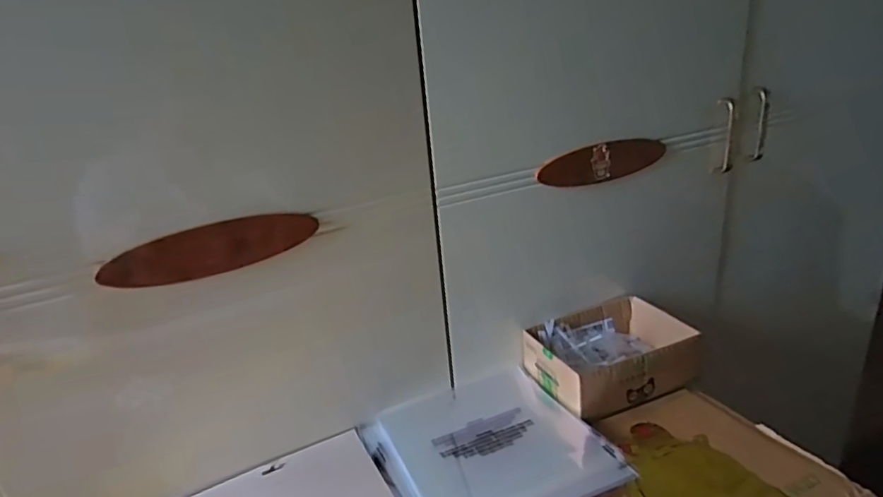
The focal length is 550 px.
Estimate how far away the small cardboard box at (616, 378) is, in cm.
70.1
